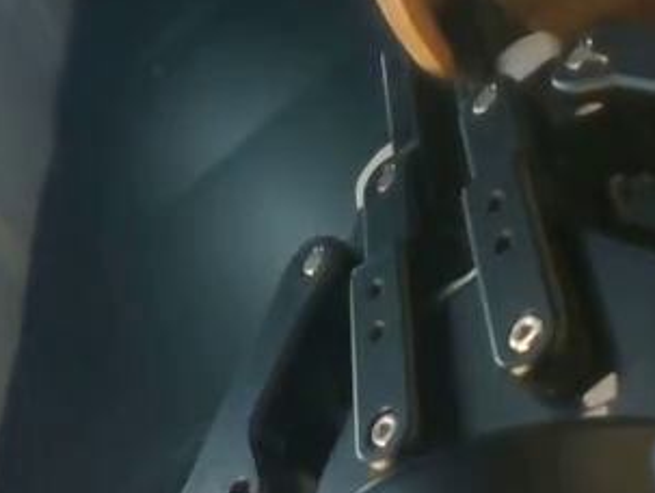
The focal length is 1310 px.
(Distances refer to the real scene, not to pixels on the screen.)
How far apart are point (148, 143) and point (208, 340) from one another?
2.820 ft

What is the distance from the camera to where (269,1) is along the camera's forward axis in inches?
118.82

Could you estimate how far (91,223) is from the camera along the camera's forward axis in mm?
2869

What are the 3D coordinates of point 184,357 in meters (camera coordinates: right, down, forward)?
(-0.243, 0.190, 2.232)

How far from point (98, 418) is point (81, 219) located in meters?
0.74

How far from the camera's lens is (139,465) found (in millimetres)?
2103

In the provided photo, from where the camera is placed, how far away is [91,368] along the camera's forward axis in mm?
2421

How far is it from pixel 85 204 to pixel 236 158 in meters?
0.51

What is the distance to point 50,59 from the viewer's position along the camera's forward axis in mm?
3668

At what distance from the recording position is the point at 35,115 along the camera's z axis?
3.38 m

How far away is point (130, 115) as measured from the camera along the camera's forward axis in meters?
3.15

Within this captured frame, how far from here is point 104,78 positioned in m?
3.44

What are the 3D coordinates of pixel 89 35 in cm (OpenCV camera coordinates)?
(-68.1, -60.4, 374.9)

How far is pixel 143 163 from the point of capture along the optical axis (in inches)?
114.09

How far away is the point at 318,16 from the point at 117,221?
610 mm

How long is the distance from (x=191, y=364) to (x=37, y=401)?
42.9cm

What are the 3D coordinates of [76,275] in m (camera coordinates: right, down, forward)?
(-0.524, 0.061, 2.733)
